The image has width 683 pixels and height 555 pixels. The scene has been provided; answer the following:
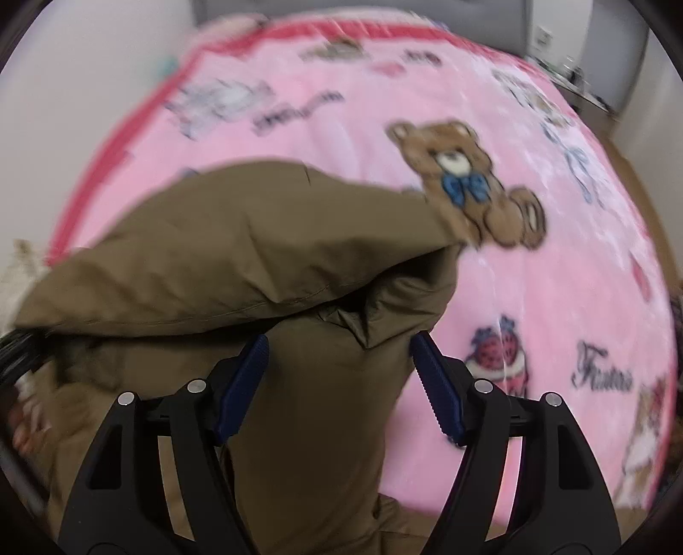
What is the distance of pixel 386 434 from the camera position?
161 mm

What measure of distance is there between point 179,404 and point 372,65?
1.922 feet

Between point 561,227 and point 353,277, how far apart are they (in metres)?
0.278

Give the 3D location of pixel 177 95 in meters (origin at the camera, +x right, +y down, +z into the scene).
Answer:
(-0.415, -0.447, 0.461)

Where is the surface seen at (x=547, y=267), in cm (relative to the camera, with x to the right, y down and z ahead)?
(20.9, -0.4, 20.5)

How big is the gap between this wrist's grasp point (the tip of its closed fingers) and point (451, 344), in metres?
0.102

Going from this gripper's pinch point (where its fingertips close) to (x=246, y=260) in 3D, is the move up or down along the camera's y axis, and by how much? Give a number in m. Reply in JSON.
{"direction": "up", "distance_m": 0.041}

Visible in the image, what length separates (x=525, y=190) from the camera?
0.246 m

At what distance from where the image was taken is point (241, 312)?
123 millimetres

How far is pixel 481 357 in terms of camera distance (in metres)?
0.176

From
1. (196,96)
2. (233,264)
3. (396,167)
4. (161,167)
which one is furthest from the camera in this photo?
(196,96)

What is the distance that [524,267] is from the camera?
20.6cm

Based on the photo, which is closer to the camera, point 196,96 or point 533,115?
point 533,115

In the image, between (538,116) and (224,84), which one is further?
(224,84)

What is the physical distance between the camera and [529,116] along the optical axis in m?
0.327

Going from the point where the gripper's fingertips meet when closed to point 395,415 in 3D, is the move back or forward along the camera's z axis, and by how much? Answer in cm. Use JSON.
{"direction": "forward", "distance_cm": 3.8}

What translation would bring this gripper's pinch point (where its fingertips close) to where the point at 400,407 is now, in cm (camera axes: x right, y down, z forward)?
(4.2, 6.3, 4.0)

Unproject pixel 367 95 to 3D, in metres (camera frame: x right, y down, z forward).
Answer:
(0.042, -0.275, 0.347)

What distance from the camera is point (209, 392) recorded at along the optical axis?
0.227ft

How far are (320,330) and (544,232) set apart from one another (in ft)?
0.855

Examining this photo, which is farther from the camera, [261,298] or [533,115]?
[533,115]

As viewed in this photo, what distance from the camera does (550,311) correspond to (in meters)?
0.186

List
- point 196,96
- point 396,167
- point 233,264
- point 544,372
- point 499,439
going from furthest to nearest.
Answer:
point 196,96, point 396,167, point 544,372, point 233,264, point 499,439

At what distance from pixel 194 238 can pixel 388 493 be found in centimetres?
21.4

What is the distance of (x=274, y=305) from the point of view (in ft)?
0.402

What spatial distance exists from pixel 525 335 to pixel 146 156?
59.2 cm

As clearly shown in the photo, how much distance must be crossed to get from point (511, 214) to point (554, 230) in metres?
0.063
